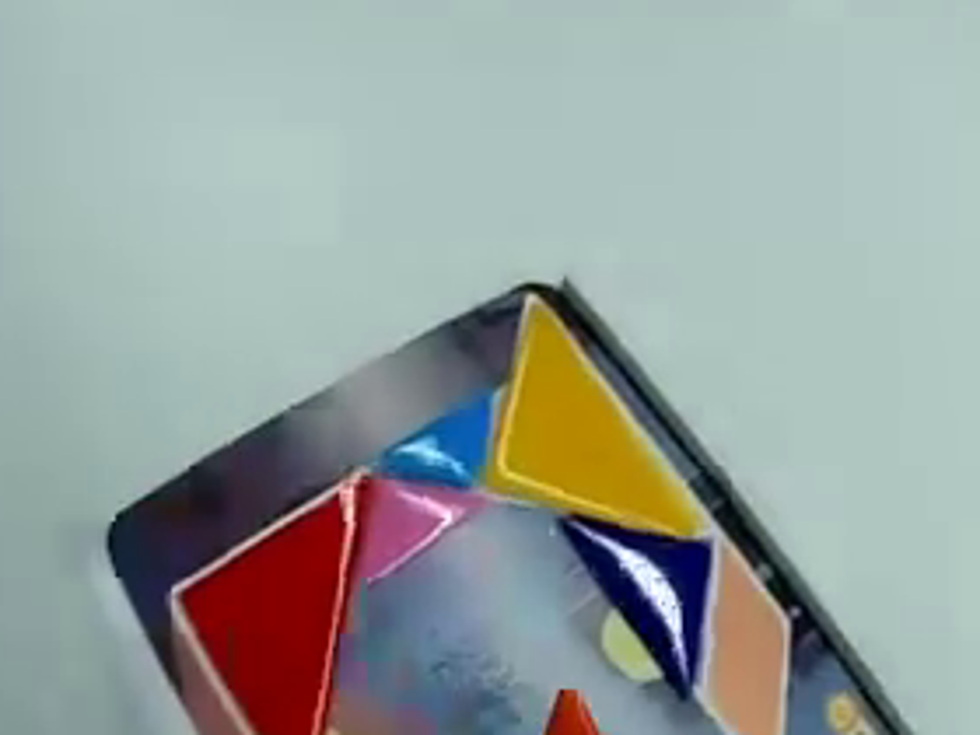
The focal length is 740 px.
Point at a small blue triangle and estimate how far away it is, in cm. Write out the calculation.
Location: (652, 572)
Edge pixels: (620, 611), (709, 547)
Size in pixels = sqrt((709 - 620)^2 + (611 - 547)^2) = 110 px
Real size ≈ 3.0 cm
Depth = focal length * real size / size in pixels = 740 * 3.0 / 110 = 20.2 cm
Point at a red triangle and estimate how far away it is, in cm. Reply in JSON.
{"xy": [264, 607], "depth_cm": 16.9}
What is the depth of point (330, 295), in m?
0.221
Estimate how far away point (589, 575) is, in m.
0.190
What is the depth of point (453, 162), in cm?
25.0
